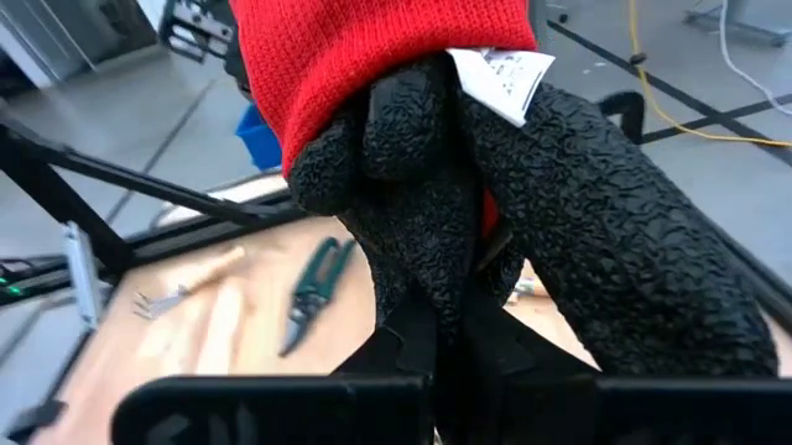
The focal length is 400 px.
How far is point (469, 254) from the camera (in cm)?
9.5
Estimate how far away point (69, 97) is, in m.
5.323
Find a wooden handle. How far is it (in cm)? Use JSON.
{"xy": [218, 265], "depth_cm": 55.8}
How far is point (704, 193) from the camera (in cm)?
155.6
